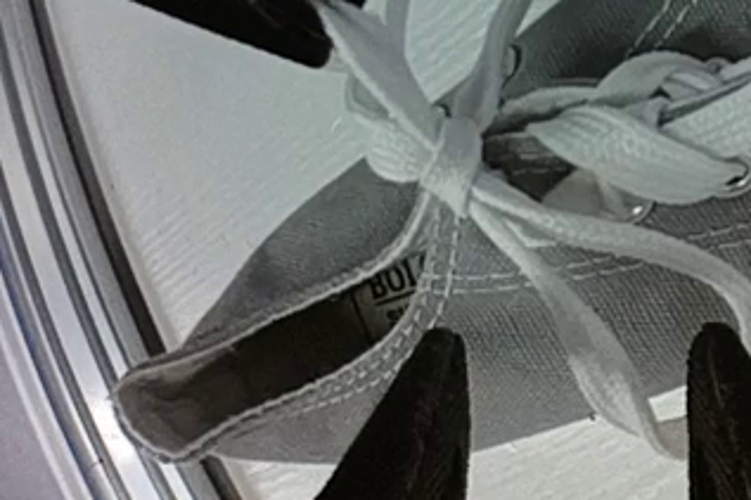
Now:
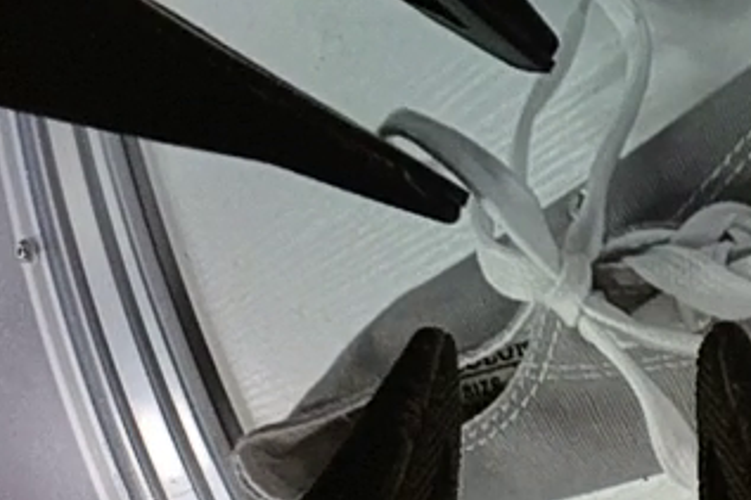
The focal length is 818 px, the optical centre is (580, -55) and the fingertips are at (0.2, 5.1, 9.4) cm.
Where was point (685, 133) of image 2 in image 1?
out of view
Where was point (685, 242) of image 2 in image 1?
[606, 101]
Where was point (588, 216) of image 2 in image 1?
[479, 71]
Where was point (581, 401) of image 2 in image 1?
[499, 321]
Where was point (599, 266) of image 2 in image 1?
[495, 137]
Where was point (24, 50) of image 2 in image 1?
out of view
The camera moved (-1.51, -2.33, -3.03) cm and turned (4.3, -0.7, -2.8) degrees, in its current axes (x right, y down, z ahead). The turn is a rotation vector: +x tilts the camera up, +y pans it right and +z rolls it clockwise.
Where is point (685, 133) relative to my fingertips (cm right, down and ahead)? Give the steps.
Same point in image 1: out of view, so can't triangulate
Depth ≈ 16.4 cm
Right of the camera ≈ 2.2 cm
Down from the camera ≈ 3.9 cm
Offset = (right, down, depth) - fingertips = (2.2, 3.9, 16.4) - (0.2, 5.1, 9.4) = (2.0, -1.2, 7.0) cm
If I closed now, would that point be between the fingertips? no
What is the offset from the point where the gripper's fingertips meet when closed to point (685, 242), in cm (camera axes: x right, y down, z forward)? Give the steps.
Same point in image 1: (606, 101)
Lens distortion: too large to triangulate
Depth ≈ 13.7 cm
Right of the camera ≈ 1.9 cm
Down from the camera ≈ 5.3 cm
Offset = (right, down, depth) - fingertips = (1.9, 5.3, 13.7) - (0.2, 5.1, 9.4) = (1.7, 0.2, 4.3) cm
If I closed now, would that point be between the fingertips? no
